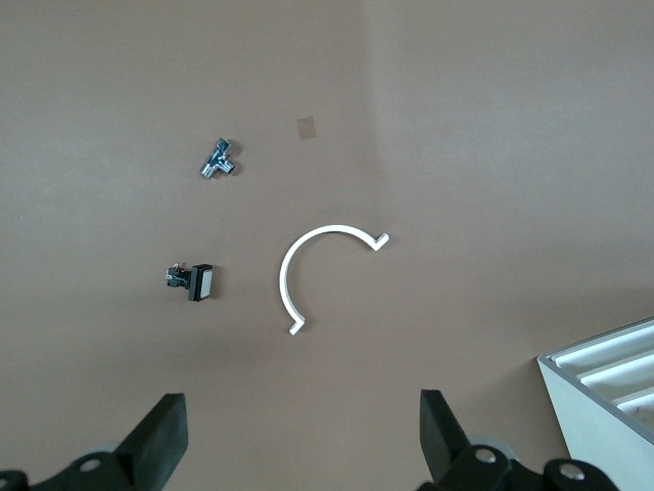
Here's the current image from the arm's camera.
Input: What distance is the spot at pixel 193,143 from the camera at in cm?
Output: Roughly 56.5 cm from the viewpoint.
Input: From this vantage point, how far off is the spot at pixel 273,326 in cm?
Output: Close to 59.3 cm.
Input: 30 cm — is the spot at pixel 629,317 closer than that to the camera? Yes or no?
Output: no
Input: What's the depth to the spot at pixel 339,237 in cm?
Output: Looks like 57.8 cm.
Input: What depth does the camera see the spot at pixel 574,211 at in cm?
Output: I'd estimate 56.9 cm.
